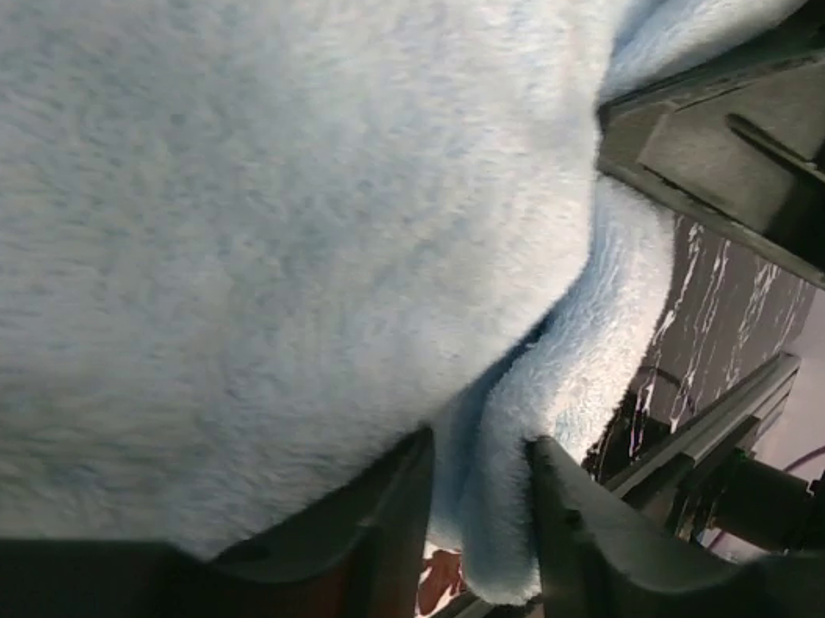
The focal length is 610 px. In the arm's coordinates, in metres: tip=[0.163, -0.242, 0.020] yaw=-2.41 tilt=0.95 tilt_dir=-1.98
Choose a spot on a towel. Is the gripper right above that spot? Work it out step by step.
Towel: at (504, 507)
Going straight down, the gripper lands at: (475, 449)
Error right in the picture ~ -0.007 m, ignoring height (the point only appears right of the landing spot because of the viewpoint)
Error up in the picture ~ -0.006 m
Picture right, in the arm's axes = (cos(yaw), sin(yaw)) = (cos(-2.41), sin(-2.41)) = (-0.744, -0.668)
Picture up, in the arm's axes = (-sin(yaw), cos(yaw)) = (0.668, -0.744)
Move = error right * picture right + error up * picture up = -0.007 * (-0.744, -0.668) + (-0.006) * (0.668, -0.744) = (0.001, 0.009) m
Goal = tip + move = (0.163, -0.242) + (0.001, 0.009) = (0.164, -0.233) m
Distance to move = sqrt(0.001**2 + 0.009**2) = 0.009 m
Lined up (within 0.02 m)? 0.009 < 0.02, so yes
